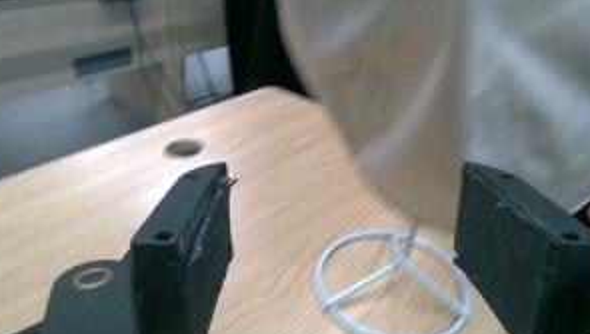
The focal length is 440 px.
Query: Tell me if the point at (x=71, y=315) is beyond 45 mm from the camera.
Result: Yep
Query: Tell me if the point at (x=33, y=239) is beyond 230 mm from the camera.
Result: Yep
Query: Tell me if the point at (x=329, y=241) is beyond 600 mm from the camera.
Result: Nope
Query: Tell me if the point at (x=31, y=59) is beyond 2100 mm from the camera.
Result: Nope
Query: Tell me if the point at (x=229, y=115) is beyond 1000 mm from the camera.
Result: Nope
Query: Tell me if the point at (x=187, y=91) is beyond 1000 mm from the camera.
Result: Yep
